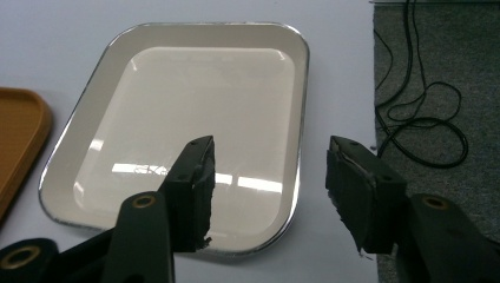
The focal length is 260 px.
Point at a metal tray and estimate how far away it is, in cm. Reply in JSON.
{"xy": [201, 100], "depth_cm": 18.1}
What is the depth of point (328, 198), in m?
0.144
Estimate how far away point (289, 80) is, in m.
0.179
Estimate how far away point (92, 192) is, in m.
0.162
